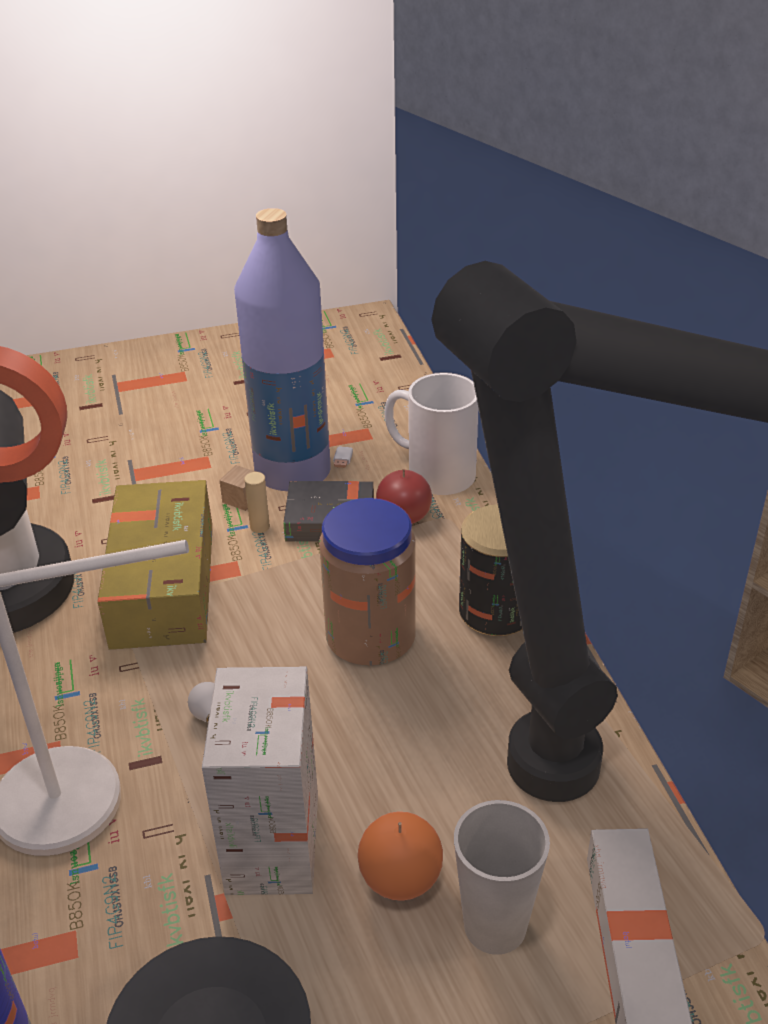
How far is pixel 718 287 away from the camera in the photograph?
3600 millimetres

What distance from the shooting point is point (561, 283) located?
363.9 centimetres

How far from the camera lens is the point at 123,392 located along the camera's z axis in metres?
1.48

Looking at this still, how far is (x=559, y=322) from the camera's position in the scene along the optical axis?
0.67m

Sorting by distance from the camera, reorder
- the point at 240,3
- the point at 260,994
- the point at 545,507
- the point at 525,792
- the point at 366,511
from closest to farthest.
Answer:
the point at 545,507 → the point at 260,994 → the point at 525,792 → the point at 366,511 → the point at 240,3

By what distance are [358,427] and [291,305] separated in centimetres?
26.8

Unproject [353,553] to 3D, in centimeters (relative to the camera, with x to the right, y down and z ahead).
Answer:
(-2.6, 3.6, 101.7)

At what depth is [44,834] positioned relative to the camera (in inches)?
37.31

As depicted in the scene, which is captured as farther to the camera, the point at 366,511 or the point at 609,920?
the point at 366,511

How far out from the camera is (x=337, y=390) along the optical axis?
1.48 m

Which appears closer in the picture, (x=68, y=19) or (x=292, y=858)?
(x=292, y=858)

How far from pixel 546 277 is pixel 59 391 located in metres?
2.98

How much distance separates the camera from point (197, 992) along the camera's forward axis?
85.0 centimetres

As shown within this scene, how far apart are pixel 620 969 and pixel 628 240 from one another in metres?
3.33

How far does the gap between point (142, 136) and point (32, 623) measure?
2.065ft

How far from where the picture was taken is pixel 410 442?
129.3 cm

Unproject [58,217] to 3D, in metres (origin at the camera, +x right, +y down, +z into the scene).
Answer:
(-0.404, -0.365, 1.455)

